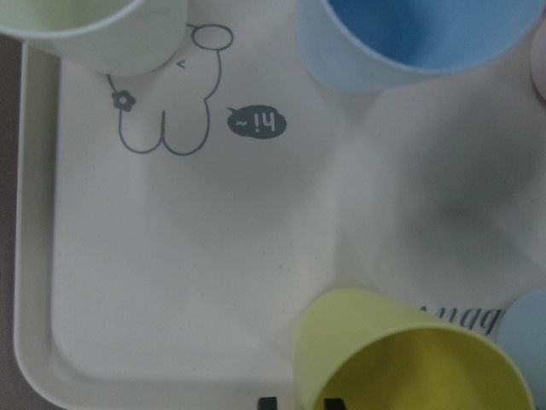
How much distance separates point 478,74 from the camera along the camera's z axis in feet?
0.655

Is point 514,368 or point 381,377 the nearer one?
point 514,368

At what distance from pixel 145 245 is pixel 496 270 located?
0.594ft

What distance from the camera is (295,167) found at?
0.195 m

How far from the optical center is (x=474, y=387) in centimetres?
15.4

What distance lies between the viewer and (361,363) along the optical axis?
7.77 inches

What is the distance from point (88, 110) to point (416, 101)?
0.520 ft

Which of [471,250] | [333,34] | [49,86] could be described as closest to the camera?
[333,34]

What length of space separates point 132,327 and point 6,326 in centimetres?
5.9

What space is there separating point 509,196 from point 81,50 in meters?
0.205

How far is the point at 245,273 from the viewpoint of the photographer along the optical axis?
197mm

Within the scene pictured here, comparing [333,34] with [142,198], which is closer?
[333,34]

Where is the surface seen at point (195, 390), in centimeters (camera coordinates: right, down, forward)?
(-3.9, 9.1, 19.7)

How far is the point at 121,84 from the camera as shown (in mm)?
185

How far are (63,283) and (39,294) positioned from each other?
1.2cm

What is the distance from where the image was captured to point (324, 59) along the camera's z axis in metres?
0.148

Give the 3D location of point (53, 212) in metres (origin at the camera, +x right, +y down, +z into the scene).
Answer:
(-0.103, 0.002, 0.186)

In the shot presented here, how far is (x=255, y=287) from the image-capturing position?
0.649 ft

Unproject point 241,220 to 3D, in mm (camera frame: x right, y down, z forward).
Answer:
(-16, 7, 195)

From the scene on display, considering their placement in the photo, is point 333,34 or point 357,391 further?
point 357,391

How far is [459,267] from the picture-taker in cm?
20.7

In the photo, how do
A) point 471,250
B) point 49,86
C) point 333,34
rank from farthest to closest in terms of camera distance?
point 471,250
point 49,86
point 333,34

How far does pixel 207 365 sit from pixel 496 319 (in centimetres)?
15.4
